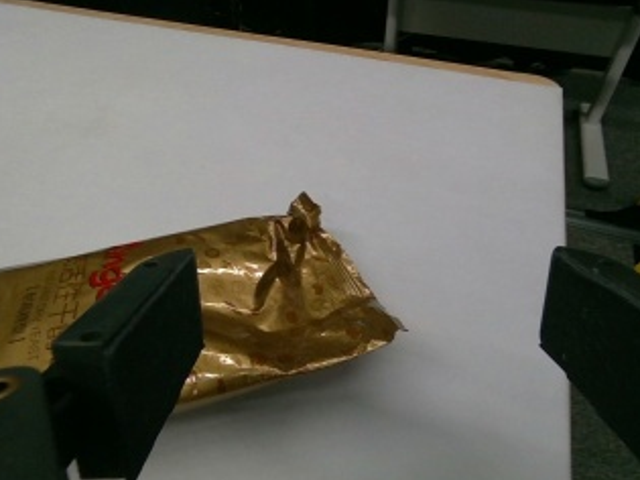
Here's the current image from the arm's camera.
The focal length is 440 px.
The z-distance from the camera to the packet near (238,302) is 6.8 in.
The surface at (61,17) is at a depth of 17.9 in.
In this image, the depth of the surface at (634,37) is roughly 55.7 in.
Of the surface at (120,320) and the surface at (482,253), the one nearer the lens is the surface at (120,320).
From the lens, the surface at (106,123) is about 12.0 in away.
